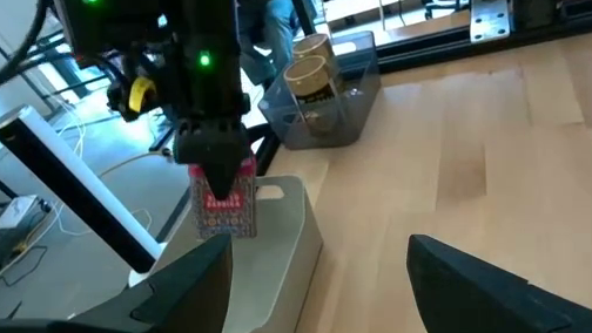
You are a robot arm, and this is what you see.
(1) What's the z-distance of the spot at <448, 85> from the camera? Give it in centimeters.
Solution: 56
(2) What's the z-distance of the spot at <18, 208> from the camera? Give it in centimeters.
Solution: 252
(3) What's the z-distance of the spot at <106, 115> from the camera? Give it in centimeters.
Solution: 393
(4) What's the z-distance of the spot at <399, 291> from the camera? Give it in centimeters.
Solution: 34
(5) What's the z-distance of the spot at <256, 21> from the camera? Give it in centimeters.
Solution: 219
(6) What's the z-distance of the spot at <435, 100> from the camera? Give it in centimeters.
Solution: 55
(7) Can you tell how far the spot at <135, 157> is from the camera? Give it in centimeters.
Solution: 292
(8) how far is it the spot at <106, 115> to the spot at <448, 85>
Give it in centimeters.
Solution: 406
